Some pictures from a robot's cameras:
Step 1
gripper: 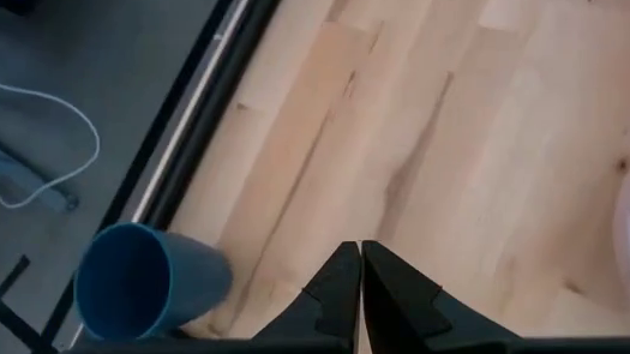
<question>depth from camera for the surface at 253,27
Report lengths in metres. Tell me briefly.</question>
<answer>0.376 metres from the camera.</answer>
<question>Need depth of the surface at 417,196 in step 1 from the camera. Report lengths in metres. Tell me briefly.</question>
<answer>0.309 metres.</answer>
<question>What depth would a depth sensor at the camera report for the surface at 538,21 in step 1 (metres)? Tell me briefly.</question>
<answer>Approximately 0.311 metres.</answer>
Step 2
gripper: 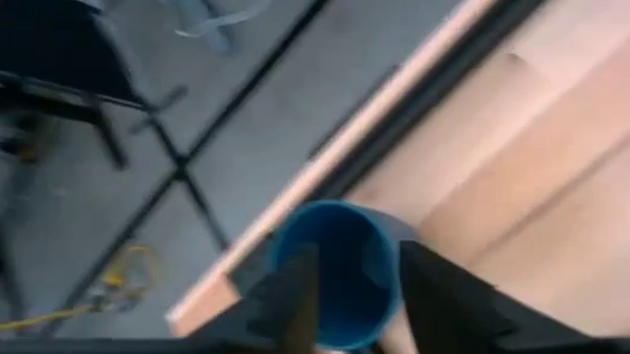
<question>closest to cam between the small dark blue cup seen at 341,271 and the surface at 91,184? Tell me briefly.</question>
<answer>the small dark blue cup seen at 341,271</answer>
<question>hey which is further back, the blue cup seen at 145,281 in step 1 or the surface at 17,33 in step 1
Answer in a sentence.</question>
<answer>The surface at 17,33 in step 1 is the farther one.</answer>
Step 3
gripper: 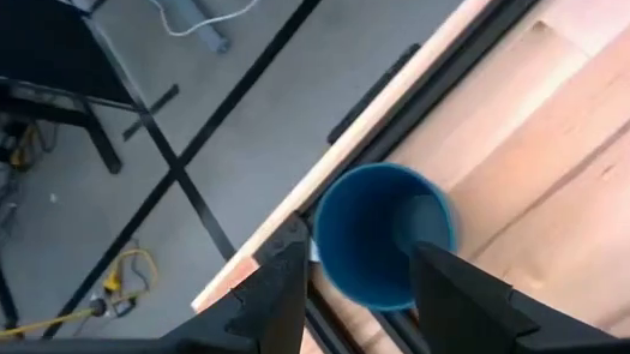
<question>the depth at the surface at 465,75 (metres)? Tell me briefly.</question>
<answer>Estimated at 0.286 metres.</answer>
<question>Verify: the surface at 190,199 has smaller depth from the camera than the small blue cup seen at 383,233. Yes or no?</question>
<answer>no</answer>
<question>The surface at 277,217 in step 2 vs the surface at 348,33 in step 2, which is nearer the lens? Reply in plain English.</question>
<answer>The surface at 277,217 in step 2, by the look of it.</answer>
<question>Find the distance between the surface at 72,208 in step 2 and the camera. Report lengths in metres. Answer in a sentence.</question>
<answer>The surface at 72,208 in step 2 sits about 2.348 metres away.</answer>
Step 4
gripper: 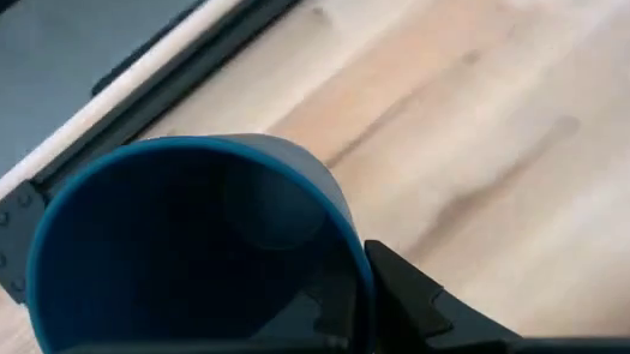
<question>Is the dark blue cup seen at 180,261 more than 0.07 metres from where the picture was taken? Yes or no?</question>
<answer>yes</answer>
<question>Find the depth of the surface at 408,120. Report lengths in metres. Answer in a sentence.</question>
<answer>It's about 0.270 metres away.</answer>
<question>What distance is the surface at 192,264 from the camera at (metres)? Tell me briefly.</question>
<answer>Maybe 0.149 metres.</answer>
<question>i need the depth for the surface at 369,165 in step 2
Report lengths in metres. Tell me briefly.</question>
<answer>About 0.298 metres.</answer>
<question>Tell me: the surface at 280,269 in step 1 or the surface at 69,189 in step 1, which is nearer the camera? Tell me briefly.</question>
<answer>The surface at 280,269 in step 1, it seems.</answer>
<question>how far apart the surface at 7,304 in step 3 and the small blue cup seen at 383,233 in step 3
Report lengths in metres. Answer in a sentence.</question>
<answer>It comes to 3.232 metres.</answer>
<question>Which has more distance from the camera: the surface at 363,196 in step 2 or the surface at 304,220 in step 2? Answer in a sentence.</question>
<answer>The surface at 363,196 in step 2 lies farther out.</answer>
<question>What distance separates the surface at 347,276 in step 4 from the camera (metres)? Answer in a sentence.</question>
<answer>The surface at 347,276 in step 4 sits about 0.079 metres away.</answer>
